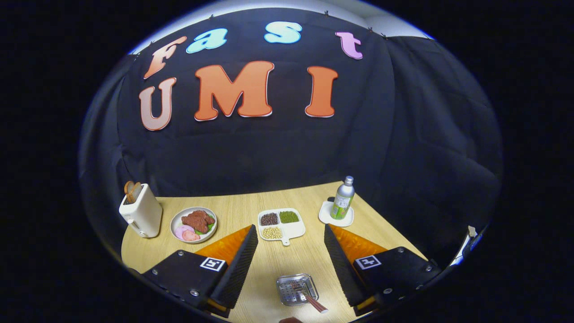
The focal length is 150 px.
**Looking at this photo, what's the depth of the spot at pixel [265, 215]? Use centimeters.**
51.5 centimeters

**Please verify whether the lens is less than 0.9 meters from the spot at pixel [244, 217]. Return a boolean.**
True

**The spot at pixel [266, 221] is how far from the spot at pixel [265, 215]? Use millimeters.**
40 millimeters

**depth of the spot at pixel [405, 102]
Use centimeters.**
56.6 centimeters

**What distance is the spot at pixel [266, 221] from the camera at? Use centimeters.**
47.8 centimeters

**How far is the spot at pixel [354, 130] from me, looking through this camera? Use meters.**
0.716 meters

